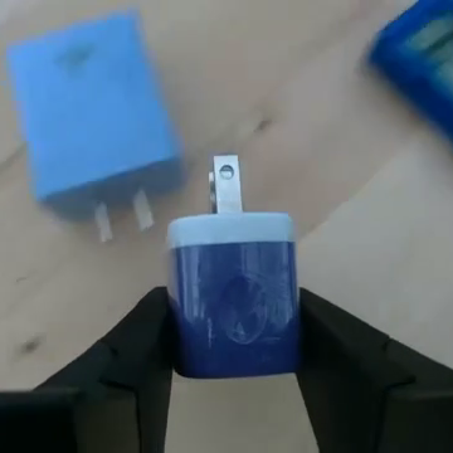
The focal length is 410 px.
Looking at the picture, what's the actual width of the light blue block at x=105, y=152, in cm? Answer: 4.3 cm
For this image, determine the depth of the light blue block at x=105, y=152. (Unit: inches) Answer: 4.9 in
